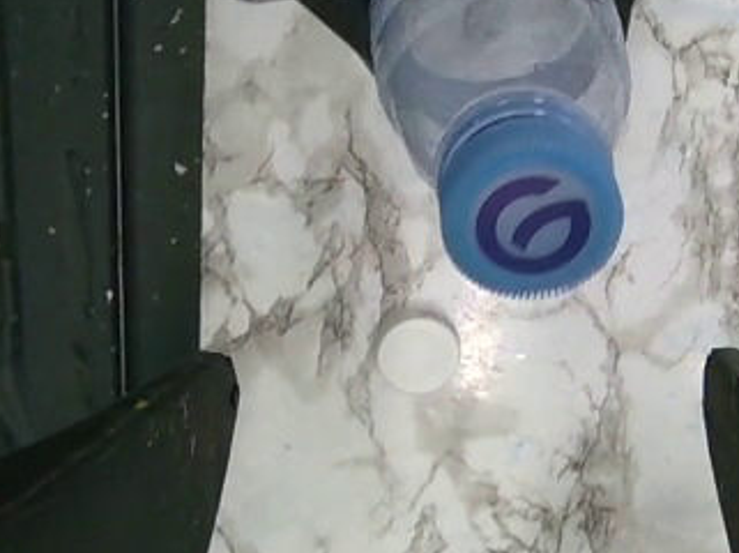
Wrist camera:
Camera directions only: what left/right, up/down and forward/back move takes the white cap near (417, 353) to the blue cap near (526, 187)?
Right 4 cm, up 6 cm, back 28 cm.

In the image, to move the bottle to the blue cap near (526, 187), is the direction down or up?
Down.

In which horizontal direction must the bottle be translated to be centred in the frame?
Left.

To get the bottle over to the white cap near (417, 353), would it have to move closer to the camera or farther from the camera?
Farther.

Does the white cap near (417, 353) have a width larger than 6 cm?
No.

